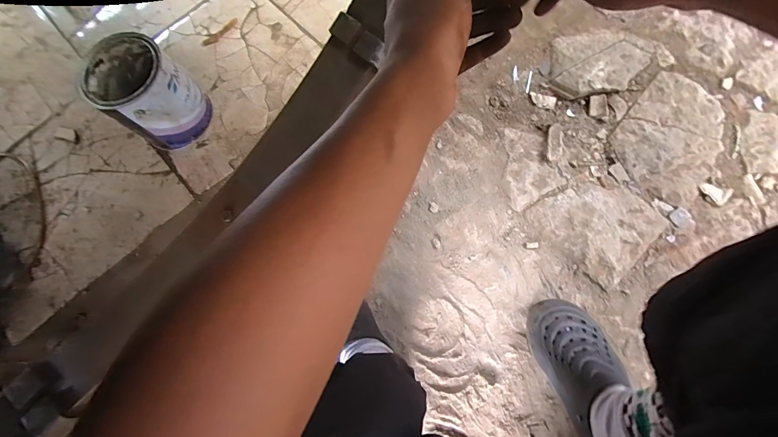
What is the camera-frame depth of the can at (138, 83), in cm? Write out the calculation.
Edges: (90, 50), (207, 128)
Real size across the view ≈ 25.7 cm
Size in pixels = √((207 - 90)² + (128 - 50)²) = 141 px
Focal length ≈ 340 px
Depth = focal length × real size / size in pixels = 340 × 25.7 / 141 = 62.0 cm
